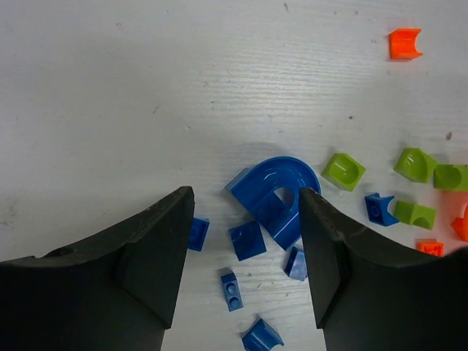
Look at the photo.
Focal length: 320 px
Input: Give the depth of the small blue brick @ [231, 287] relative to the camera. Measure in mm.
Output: 166 mm
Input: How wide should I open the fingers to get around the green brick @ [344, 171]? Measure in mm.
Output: 19 mm
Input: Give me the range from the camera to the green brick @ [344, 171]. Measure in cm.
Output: 18.1 cm
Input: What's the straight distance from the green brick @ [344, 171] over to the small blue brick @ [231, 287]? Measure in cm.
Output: 8.8 cm
